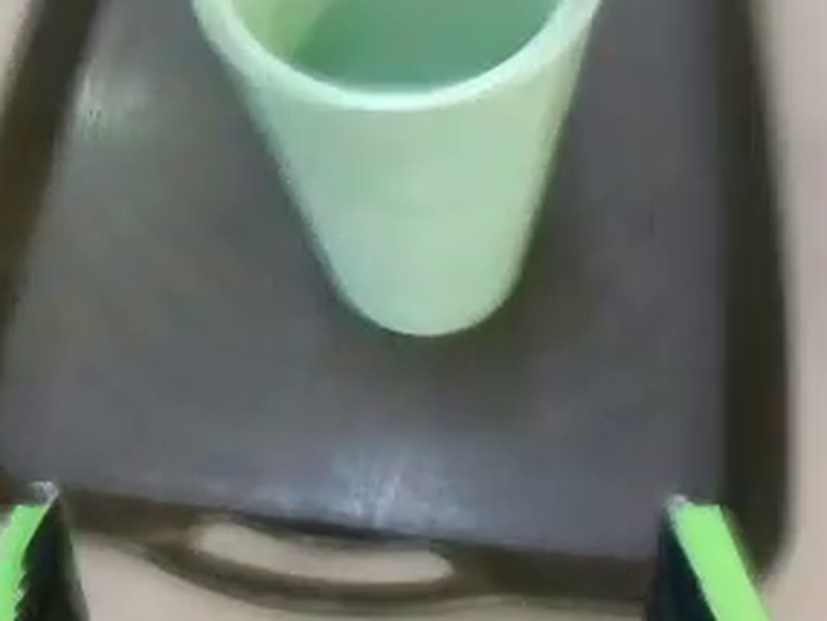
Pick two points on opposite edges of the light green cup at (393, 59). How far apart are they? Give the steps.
True size ≈ 8.7 cm
Endpoints: (195, 1), (565, 111)
Size in pixels = √((565 − 195)² + (111 − 1)²) = 386 px
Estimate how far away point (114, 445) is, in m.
0.340
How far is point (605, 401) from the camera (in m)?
0.331
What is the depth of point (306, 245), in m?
0.364
